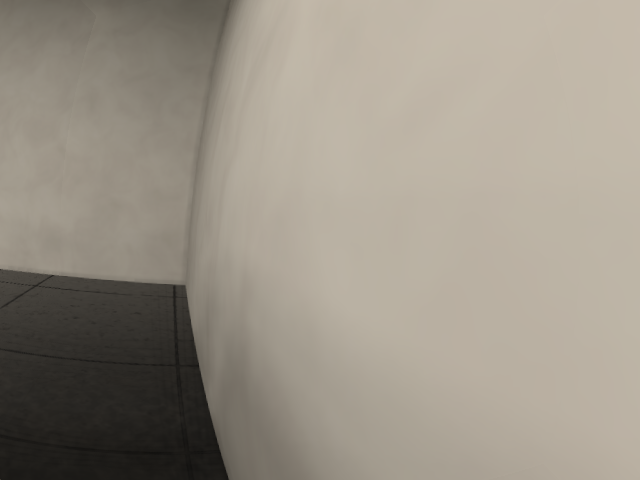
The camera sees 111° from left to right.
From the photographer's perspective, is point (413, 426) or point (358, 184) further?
point (358, 184)

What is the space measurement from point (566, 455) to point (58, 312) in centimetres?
227.1

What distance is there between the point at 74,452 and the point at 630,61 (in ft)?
3.84

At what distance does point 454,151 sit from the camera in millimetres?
158

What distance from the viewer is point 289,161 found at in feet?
1.30

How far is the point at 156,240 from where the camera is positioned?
2.70 m

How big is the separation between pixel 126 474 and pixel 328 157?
3.007 ft

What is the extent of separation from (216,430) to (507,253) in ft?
3.38

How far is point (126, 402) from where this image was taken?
0.94 metres

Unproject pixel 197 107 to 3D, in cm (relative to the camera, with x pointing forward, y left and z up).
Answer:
(272.9, 112.4, 121.5)

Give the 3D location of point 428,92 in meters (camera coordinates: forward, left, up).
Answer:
(0.177, -0.065, 0.088)

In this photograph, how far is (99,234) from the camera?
2.47 m

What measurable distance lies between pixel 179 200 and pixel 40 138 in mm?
1512

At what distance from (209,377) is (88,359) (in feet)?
2.20

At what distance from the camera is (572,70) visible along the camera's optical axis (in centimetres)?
9.4

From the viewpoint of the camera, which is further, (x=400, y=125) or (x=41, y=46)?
(x=41, y=46)

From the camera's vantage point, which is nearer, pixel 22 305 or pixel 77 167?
pixel 22 305

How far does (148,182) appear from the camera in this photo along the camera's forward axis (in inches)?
103.30

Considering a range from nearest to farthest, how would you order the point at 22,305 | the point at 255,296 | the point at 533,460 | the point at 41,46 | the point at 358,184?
the point at 533,460 < the point at 358,184 < the point at 255,296 < the point at 22,305 < the point at 41,46

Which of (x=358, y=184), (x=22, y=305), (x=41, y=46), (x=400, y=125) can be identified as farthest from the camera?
(x=41, y=46)

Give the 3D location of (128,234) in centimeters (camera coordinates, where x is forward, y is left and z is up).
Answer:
(259.0, 169.1, 4.9)

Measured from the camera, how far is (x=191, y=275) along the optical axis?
2.04 meters

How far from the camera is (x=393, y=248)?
20.1cm
